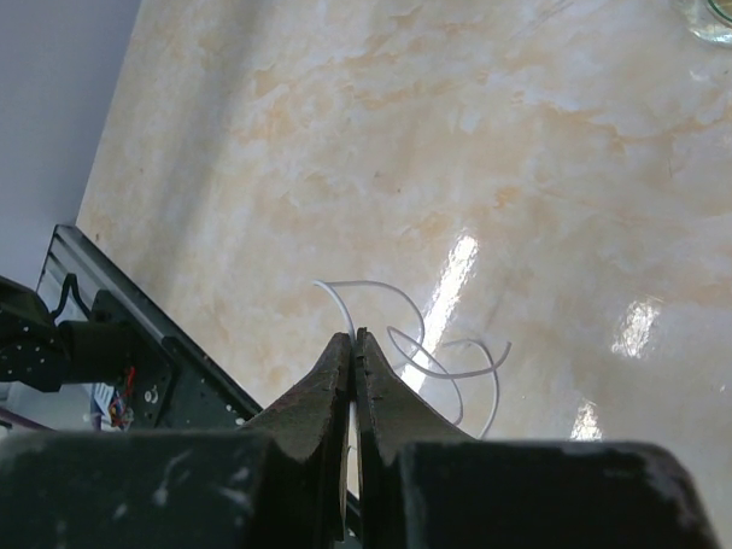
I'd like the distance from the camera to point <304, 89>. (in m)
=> 0.384 m
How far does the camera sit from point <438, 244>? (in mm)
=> 288 mm
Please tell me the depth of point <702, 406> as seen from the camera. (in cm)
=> 19.7 cm
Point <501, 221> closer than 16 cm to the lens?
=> no
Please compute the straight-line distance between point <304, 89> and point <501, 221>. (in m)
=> 0.211 m
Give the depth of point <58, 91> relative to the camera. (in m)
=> 0.628 m
